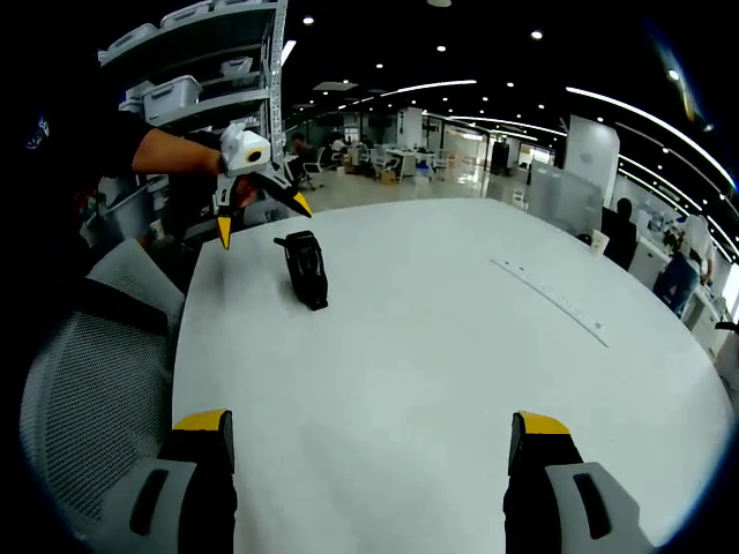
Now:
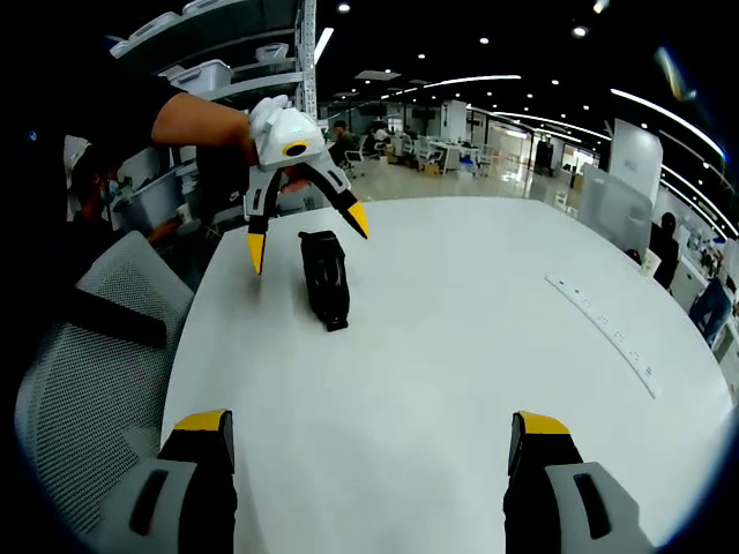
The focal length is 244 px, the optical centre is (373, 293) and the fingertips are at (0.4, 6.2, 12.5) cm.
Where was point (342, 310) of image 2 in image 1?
[322, 292]
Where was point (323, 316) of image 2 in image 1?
[306, 300]
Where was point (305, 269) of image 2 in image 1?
[288, 262]
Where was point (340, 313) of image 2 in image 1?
[321, 295]
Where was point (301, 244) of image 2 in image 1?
[282, 244]
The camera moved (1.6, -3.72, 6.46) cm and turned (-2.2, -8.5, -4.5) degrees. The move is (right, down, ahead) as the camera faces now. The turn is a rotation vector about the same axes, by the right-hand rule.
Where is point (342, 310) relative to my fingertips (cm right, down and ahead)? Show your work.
Match in image 1: (322, 292)
Lens distortion: small
Corrected for the turn = (322, 292) rotated by (2.2, 8.5, 4.5) degrees = (359, 280)
Disparity in y = 280 − 310 = -30 px
Pixels from centre = 280 − 293 = -13 px
Depth = (focal length × move down − pixels from centre × move ahead) / disparity = (244 × (-3.72) − (-13) × 6.46) / (-30) = (-907.68 − (-83.98)) / (-30) = -823.7 / (-30) = 27.5 cm
Right of the camera = (x − centre x) × depth / focal length = (342 − 373) × 27.5 / 244 = -3.5 cm
Down from the camera = (y − centre y) × depth / focal length = (310 − 293) × 27.5 / 244 = 1.9 cm
From the fingertips = (right, down, depth) − fingertips = (-3.5, 1.9, 27.5) − (0.4, 6.2, 12.5) = (-3.9, -4.3, 15.0) cm
Between the fingers? no
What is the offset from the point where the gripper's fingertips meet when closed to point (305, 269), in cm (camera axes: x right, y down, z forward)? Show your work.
Match in image 1: (288, 262)
Lens distortion: small
Corrected for the turn = (288, 262) rotated by (2.2, 8.5, 4.5) degrees = (329, 249)
Disparity in x = 329 − 305 = 24 px
Pixels from centre = 329 − 373 = -44 px
Depth = (focal length × move right − pixels from centre × move ahead) / disparity = (244 × 1.6 − (-44) × 6.46) / 24 = (390.4 − (-284.24)) / 24 = 674.64 / 24 = 28.1 cm
Right of the camera ≈ -8.0 cm
Down from the camera ≈ -2.9 cm
From the fingertips = (right, down, depth) − fingertips = (-8.0, -2.9, 28.1) − (0.4, 6.2, 12.5) = (-8.4, -9.1, 15.6) cm
Between the fingers? no
